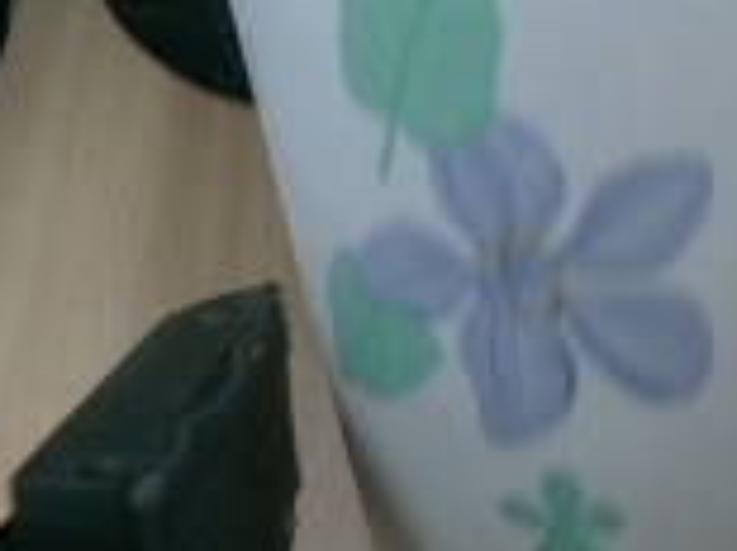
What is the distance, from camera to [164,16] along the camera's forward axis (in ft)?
0.285

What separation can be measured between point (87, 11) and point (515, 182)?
291 millimetres

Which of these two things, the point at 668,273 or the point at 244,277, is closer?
the point at 668,273

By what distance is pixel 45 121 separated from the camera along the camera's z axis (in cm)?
29.7

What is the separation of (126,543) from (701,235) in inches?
1.52

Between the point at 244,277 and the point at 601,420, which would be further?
the point at 244,277

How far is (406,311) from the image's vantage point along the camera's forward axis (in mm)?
59

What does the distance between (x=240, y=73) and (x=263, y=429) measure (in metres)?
0.029

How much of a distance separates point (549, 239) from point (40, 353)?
21.1 centimetres

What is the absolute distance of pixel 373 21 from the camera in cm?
5.3

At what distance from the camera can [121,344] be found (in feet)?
0.788

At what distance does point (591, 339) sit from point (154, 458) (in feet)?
0.100

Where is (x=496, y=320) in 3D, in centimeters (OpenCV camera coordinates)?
(0.7, 0.2, 5.6)

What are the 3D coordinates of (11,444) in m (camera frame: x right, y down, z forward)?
(-0.074, 0.036, 0.234)

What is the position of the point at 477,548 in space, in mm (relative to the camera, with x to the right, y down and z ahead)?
(7, 17, 65)

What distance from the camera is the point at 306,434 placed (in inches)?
8.25

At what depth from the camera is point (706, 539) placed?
5.9 centimetres

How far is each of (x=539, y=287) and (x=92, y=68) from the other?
26.9cm

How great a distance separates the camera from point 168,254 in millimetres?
252

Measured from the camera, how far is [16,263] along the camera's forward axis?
0.267 m
